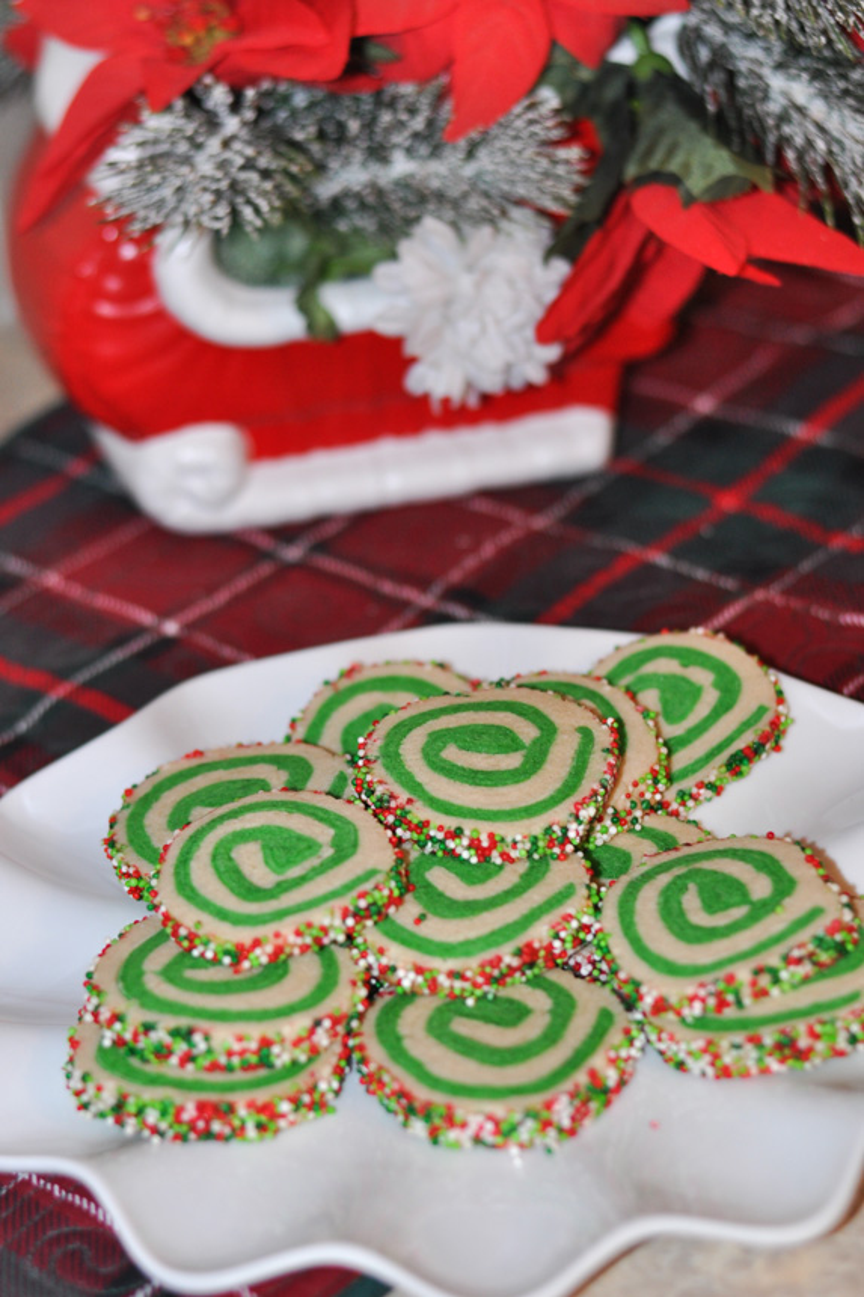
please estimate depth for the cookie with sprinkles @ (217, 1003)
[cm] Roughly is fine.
44
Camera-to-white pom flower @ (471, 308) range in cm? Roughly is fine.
55
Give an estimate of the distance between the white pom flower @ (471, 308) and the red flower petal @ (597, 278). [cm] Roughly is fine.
4
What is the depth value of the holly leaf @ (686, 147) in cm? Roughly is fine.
51
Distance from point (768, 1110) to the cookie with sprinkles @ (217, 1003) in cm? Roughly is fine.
12
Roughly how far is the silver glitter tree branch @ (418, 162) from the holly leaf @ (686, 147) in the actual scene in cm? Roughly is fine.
8
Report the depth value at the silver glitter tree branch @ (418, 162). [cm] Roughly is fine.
55
